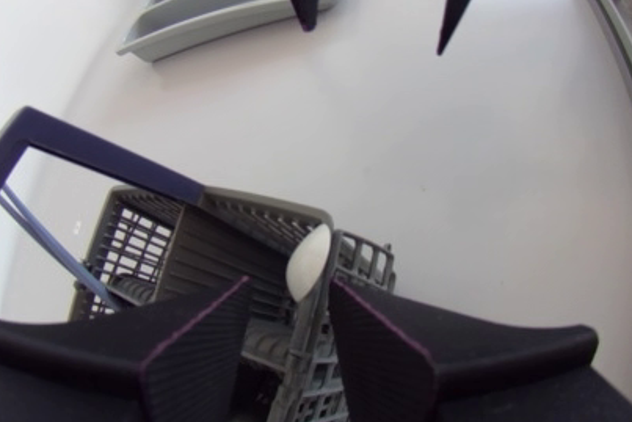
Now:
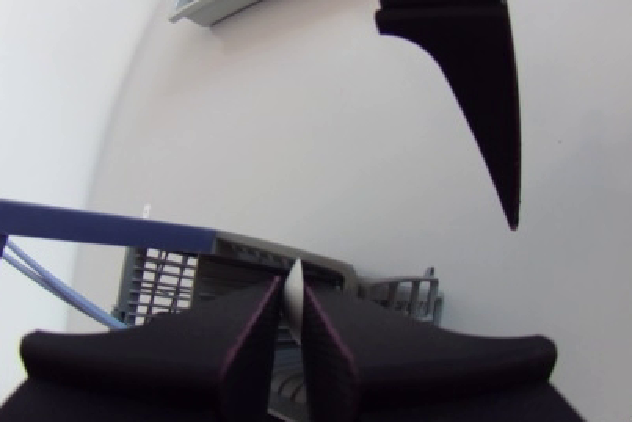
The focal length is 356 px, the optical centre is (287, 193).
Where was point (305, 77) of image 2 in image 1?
[224, 120]
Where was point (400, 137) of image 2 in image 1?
[293, 178]
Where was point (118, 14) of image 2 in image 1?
[74, 37]
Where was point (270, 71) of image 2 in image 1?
[197, 111]
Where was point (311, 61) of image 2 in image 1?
[231, 107]
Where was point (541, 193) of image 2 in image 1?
[406, 230]
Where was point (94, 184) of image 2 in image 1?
[34, 198]
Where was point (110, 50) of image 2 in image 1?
[62, 71]
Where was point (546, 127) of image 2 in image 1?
[417, 175]
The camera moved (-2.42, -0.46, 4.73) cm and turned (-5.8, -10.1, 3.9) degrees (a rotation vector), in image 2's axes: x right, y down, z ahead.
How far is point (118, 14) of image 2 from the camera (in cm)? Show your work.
In image 1: (74, 37)
Lens distortion: too large to triangulate
Depth by eye ≈ 64.7 cm
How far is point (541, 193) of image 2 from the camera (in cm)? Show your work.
In image 1: (406, 230)
Lens distortion: too large to triangulate
Depth by eye ≈ 16.3 cm
